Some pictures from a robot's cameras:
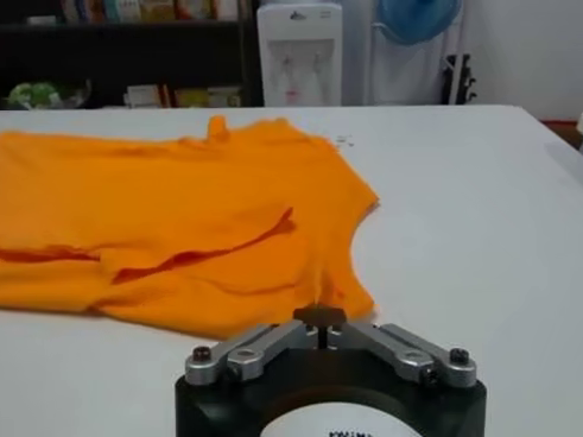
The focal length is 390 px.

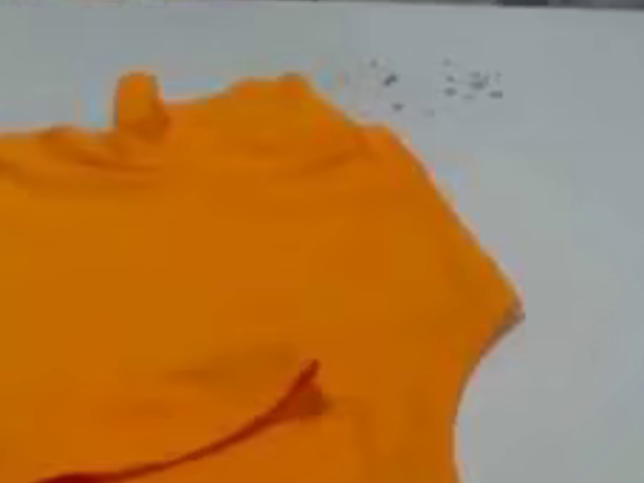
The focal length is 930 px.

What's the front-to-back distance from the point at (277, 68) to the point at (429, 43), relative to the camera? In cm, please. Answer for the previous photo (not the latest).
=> About 25 cm.
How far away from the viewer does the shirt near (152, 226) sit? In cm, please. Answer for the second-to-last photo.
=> It's 35 cm away.
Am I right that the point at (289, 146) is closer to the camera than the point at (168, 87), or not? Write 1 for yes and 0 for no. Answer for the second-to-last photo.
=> 1
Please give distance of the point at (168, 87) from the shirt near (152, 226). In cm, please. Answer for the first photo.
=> The distance is about 164 cm.
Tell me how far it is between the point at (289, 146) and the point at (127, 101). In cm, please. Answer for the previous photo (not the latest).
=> About 156 cm.
